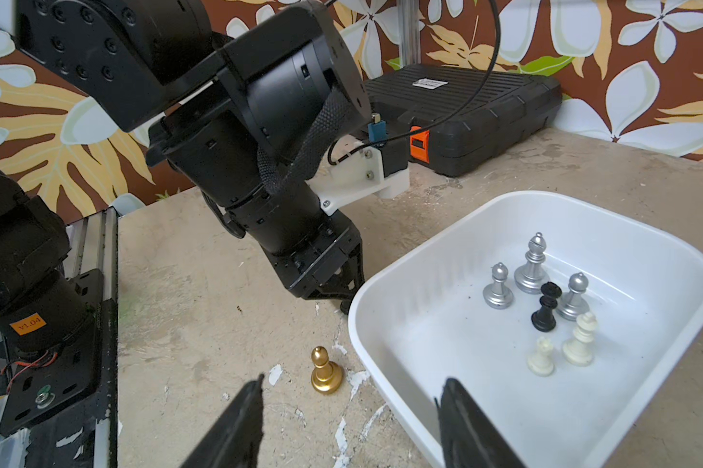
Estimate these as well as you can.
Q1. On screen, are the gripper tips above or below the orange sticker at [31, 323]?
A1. In the photo, the gripper tips are below the orange sticker at [31, 323].

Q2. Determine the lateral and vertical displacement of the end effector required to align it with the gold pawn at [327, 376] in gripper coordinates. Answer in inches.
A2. You'd move 0.7 inches left and 5.5 inches down.

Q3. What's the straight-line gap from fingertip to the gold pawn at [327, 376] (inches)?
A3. 7.2 inches, roughly.

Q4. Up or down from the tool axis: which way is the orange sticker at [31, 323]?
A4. Go down.

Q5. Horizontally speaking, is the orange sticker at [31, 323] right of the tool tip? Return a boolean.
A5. False

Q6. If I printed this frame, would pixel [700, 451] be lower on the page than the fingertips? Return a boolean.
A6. True.

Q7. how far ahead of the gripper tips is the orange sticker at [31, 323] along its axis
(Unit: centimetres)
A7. About 17.0 centimetres, forward only.

